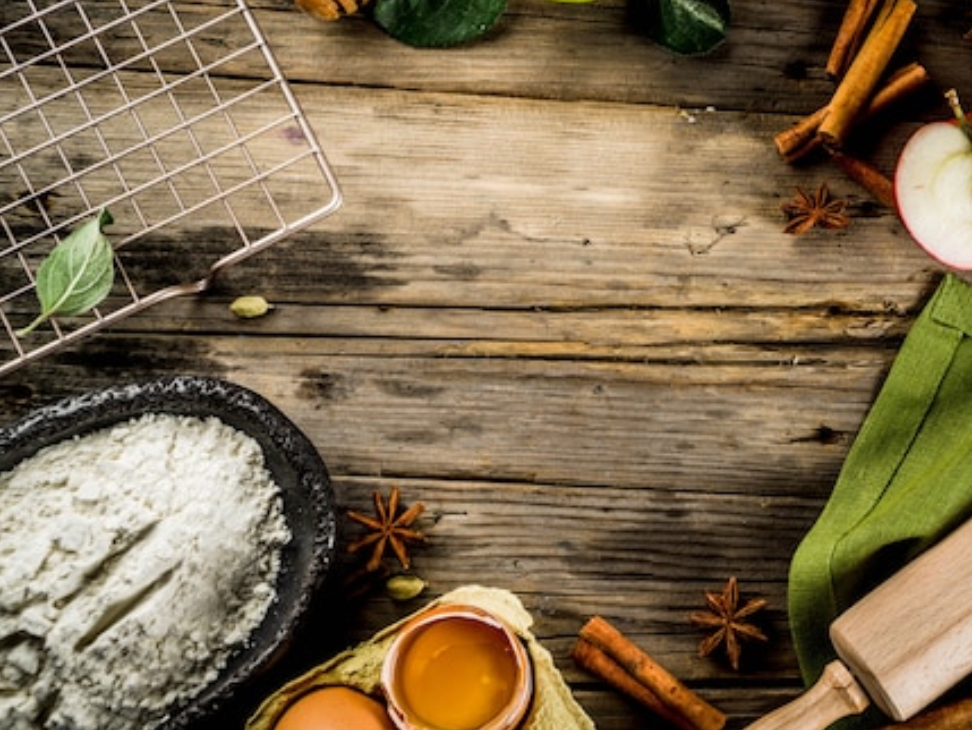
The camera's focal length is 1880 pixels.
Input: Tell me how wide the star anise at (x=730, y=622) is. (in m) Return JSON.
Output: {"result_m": 0.027}
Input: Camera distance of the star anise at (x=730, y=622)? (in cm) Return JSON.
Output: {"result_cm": 68.3}
